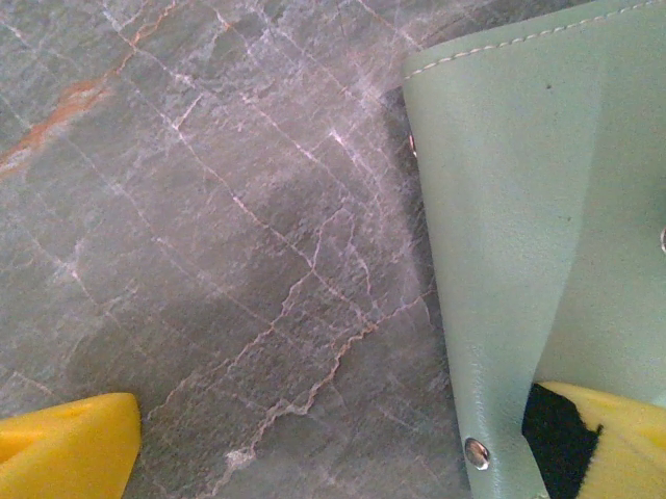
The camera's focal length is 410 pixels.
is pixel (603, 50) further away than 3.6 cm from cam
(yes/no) yes
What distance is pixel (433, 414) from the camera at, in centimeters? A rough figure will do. Its depth is about 10 cm.
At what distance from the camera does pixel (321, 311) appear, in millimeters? It's about 97 mm away.
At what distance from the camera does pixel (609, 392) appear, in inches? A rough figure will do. Approximately 4 in.
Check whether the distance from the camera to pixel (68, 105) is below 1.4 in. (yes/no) no
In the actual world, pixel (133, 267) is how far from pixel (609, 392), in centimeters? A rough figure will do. About 11 cm apart.
